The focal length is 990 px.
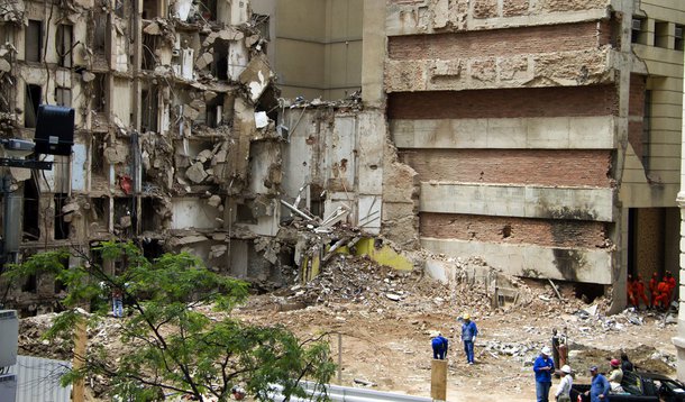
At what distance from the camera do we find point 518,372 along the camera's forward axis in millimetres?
20562

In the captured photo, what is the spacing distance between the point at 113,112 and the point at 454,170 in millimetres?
9928

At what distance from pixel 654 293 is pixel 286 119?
492 inches

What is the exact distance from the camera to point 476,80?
28266mm

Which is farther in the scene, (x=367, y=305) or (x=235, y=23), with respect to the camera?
(x=235, y=23)

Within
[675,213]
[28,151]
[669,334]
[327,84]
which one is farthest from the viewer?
[327,84]

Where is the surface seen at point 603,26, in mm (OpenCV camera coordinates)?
(6935, -4638, 26406)

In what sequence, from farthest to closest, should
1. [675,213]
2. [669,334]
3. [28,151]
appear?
[675,213]
[669,334]
[28,151]

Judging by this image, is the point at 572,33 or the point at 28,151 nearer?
the point at 28,151

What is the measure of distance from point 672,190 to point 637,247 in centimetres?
193

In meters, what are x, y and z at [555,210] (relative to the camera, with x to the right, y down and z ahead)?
(5.81, 0.26, 27.16)

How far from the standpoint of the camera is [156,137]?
29.2 metres

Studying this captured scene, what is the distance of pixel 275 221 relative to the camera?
3153cm

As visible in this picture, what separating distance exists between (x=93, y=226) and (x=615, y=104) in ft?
47.8

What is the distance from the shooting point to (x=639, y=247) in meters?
29.1

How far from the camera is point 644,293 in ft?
90.8

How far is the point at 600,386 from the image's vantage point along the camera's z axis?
16.1 m

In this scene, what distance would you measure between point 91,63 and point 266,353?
61.6 ft

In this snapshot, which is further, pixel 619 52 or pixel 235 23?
pixel 235 23

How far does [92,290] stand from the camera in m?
10.7

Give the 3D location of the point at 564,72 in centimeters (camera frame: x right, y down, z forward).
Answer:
(596, -346, 2673)

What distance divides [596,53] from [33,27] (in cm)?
1492

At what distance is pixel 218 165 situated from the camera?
3108cm
